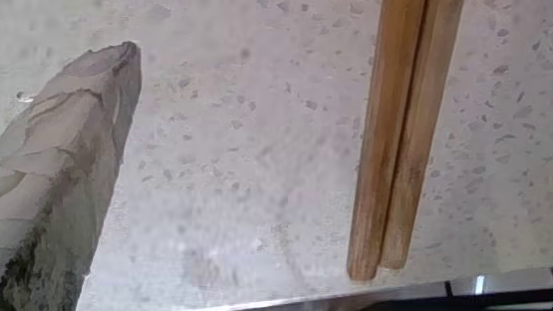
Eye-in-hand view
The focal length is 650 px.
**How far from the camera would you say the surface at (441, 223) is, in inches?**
Roughly 8.7 inches.

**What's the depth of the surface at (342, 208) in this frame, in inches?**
Roughly 8.4 inches.

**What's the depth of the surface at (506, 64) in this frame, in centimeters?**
Roughly 16.9 centimeters.

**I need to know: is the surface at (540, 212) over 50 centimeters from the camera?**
No.

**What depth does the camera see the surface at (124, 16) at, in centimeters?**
Roughly 15.4 centimeters.

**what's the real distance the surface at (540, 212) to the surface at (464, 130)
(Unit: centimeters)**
Roughly 5.5 centimeters.

